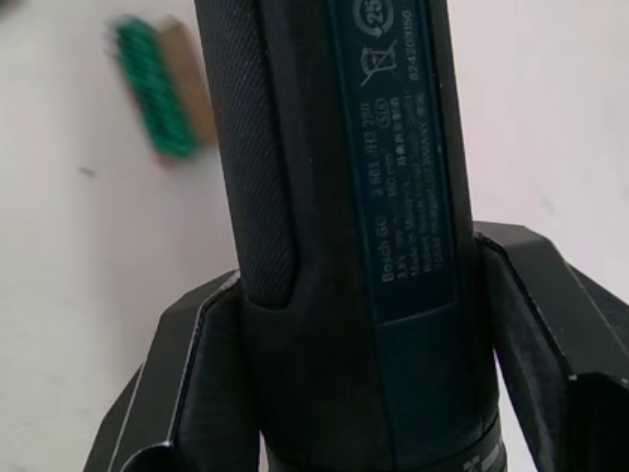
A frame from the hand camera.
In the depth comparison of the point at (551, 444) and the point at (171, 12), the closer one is the point at (551, 444).
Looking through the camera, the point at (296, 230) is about 73 millimeters away.
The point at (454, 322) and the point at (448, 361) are 5 millimeters apart.
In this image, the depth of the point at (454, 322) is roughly 77 millimeters.
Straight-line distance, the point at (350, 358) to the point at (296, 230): 18 millimeters.
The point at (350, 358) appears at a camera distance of 76 millimeters.
